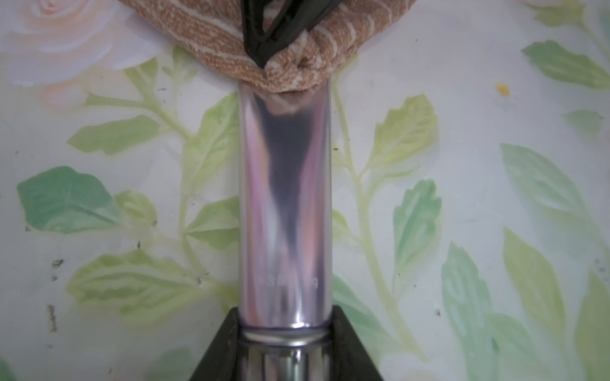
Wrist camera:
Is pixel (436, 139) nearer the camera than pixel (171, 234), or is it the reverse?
pixel (171, 234)
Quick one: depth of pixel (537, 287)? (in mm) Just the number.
116
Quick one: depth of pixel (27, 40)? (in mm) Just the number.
126
